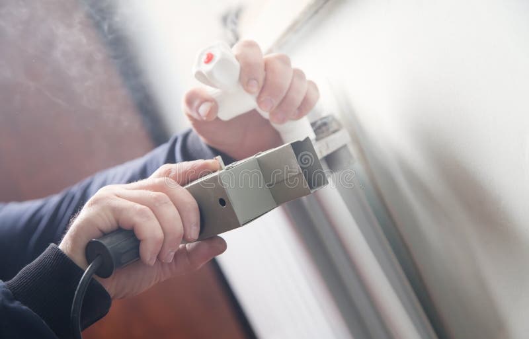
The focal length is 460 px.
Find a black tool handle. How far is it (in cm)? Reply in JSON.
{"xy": [114, 251], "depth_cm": 47.7}
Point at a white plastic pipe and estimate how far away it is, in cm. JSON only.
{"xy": [234, 94], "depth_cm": 62.4}
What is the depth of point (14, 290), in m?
0.483
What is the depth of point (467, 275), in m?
0.590
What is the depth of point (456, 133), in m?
0.539
